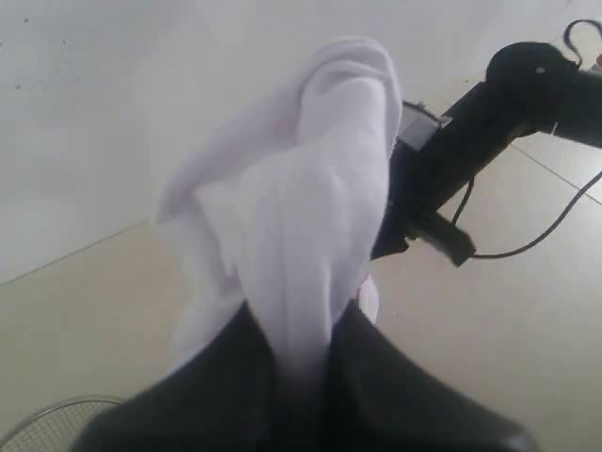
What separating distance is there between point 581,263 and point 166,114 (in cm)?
67.3

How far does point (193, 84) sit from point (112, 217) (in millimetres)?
228

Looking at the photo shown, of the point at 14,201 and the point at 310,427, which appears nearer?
the point at 310,427

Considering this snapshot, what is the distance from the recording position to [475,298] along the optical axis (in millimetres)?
683

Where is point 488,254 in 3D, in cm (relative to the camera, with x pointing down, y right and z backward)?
(7.9, 30.0, -74.0)

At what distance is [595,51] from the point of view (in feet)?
4.10

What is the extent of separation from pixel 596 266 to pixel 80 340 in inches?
30.23

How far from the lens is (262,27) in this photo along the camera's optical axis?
626 millimetres

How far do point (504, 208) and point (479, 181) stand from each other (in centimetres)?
7.0

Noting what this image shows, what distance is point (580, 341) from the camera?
2.133 feet

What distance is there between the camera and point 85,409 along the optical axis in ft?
1.74

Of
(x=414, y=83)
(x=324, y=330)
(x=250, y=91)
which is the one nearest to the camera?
(x=324, y=330)

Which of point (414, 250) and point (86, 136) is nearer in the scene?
point (86, 136)

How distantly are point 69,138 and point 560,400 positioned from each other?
686 millimetres

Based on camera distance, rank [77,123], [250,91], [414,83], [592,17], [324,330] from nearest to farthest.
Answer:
[324,330] → [77,123] → [250,91] → [414,83] → [592,17]

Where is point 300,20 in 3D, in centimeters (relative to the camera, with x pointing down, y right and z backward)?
(-26.1, 0.1, -65.8)

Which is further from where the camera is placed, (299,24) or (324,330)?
(299,24)

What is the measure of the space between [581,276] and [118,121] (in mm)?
714

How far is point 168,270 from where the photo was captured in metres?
0.67

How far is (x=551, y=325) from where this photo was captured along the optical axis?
66.4 cm

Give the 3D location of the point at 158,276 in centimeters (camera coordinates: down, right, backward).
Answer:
(10.1, -20.0, -65.9)

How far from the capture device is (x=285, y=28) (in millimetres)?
651

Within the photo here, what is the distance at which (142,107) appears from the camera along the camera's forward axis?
588 mm
